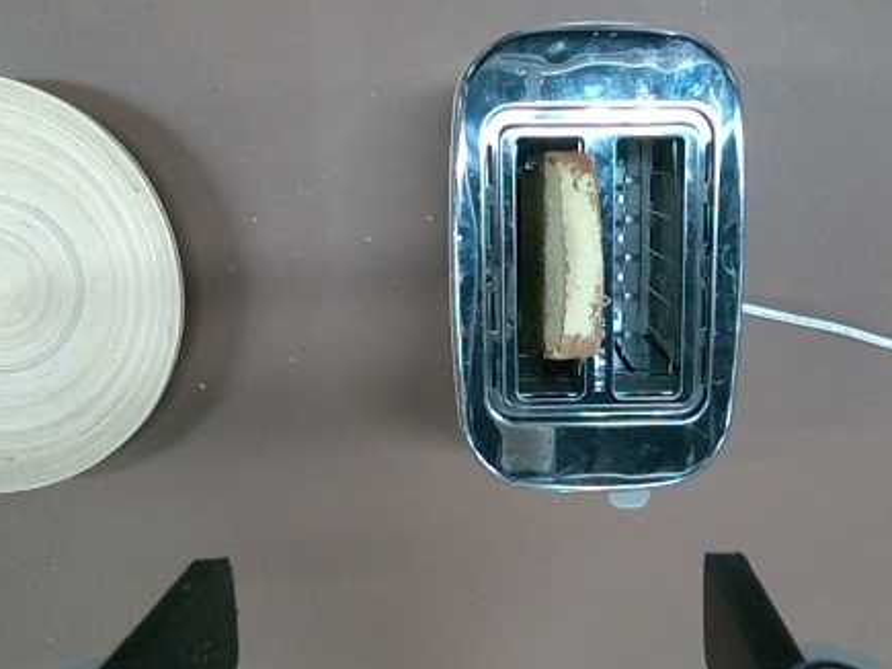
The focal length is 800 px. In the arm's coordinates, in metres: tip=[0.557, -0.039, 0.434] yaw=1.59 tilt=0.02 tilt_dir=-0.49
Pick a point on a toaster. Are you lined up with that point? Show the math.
Toaster: at (601, 452)
Spot straight below the gripper: (502, 328)
Gap right in the picture ≈ 0.053 m
Gap up in the picture ≈ -0.068 m
Picture right, in the arm's axes = (cos(yaw), sin(yaw)) = (cos(1.59), sin(1.59)) = (-0.019, 1.000)
Picture up, in the arm's axes = (-sin(yaw), cos(yaw)) = (-1.000, -0.019)
Move = gap right × picture right + gap up × picture up = 0.053 × (-0.019, 1.000) + (-0.068) × (-1.000, -0.019) = (0.067, 0.054) m
Target = tip + move = (0.557, -0.039) + (0.067, 0.054) = (0.624, 0.015) m
Distance to move = √(0.067² + 0.054²) = 0.086 m
Lined up (within 0.02 m)? 0.086 ≥ 0.02, so no
